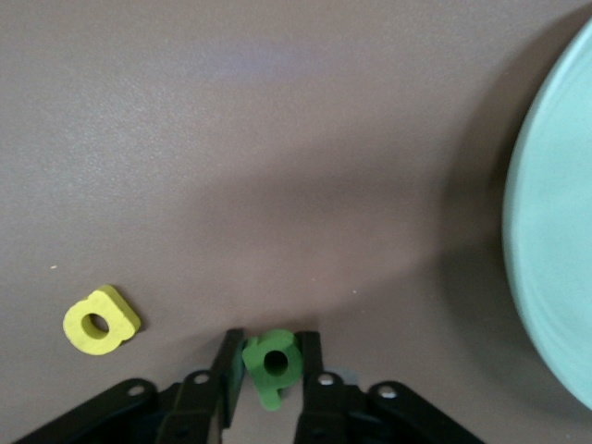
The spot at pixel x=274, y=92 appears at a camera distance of 0.141 m.
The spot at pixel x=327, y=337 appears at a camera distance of 0.158 m.
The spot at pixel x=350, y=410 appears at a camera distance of 0.108 m.
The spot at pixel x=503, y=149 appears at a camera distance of 0.148 m.
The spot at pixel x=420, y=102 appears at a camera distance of 0.144 m.
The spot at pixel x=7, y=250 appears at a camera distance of 0.146 m.
